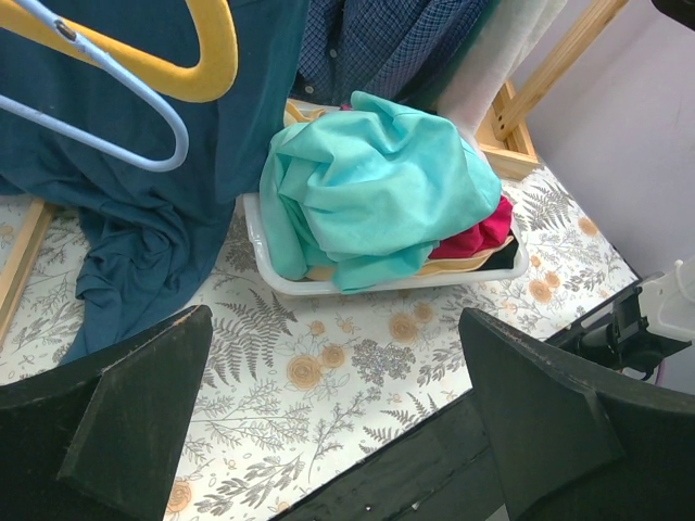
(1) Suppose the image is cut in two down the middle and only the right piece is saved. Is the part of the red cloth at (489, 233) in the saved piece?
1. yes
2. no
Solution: 1
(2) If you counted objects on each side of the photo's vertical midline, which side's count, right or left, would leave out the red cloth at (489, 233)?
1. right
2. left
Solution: 2
